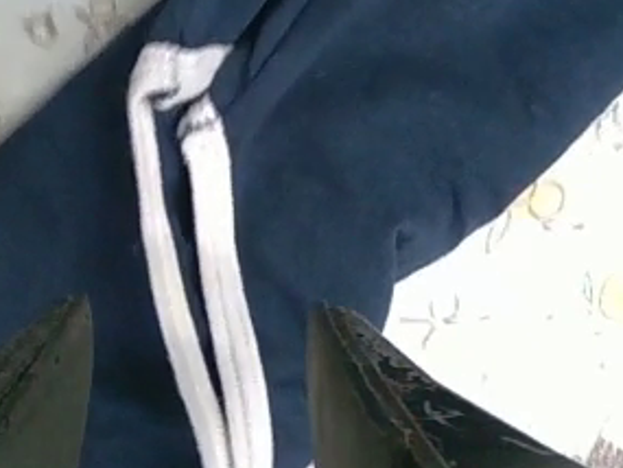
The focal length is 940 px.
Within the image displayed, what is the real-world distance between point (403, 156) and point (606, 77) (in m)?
0.045

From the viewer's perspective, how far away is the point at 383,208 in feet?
0.627

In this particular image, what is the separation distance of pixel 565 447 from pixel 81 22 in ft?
0.481

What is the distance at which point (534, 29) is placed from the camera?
193 mm

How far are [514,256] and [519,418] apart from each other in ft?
0.125

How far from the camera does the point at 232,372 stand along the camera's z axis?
0.187 m

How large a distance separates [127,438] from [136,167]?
63 mm

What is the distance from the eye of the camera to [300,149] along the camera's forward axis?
18.8 centimetres

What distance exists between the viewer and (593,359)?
22.6 cm

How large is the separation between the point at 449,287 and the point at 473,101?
0.046 meters

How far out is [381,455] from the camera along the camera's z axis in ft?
0.285

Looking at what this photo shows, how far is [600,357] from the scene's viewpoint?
226mm

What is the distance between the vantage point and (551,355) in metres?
0.224

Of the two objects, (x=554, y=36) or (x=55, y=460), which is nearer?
(x=55, y=460)

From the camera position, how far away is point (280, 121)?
188 mm

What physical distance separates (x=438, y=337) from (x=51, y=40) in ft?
0.355

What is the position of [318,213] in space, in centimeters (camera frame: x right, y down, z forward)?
(0.1, -0.4, 18.9)

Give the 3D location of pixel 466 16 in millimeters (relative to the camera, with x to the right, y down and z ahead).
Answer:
(30, -43, 191)

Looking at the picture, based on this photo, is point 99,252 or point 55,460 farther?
point 99,252

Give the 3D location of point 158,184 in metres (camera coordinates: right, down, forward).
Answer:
(-0.030, -0.010, 0.181)
